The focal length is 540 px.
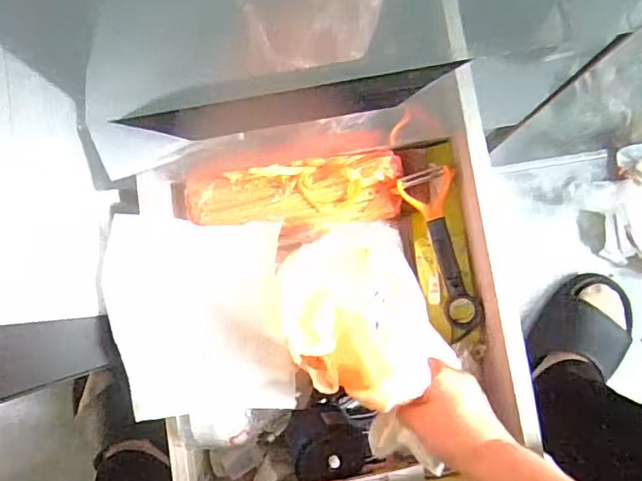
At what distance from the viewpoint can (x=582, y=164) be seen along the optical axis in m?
0.833

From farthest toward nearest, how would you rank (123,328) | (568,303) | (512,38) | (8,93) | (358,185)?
(512,38) > (568,303) > (358,185) > (123,328) > (8,93)

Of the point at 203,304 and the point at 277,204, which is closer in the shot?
the point at 203,304

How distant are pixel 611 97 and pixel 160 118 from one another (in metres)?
0.719

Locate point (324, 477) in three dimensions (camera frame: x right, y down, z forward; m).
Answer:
(0.003, 0.255, 0.586)

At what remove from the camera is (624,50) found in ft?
2.724

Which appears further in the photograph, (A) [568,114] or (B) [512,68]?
(B) [512,68]

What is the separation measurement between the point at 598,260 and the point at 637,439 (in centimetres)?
33.0

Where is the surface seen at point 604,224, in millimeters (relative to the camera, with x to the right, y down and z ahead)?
(417, -23, 826)

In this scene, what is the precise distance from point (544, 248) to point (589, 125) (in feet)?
0.632

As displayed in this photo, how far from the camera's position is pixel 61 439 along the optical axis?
2.643 feet

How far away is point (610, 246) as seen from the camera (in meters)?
0.827

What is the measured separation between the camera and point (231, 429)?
560mm

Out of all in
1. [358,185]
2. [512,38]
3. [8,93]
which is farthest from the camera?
[512,38]

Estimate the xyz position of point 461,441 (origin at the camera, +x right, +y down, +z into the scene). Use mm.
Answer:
(112, 162, 444)

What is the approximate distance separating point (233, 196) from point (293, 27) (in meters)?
0.202

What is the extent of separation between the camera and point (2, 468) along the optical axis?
2.628 ft

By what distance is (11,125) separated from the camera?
455mm

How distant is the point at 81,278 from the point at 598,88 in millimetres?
759

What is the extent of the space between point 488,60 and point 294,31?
19.81 inches

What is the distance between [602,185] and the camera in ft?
2.627

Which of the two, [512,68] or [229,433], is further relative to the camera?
[512,68]

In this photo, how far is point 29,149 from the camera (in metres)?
0.482
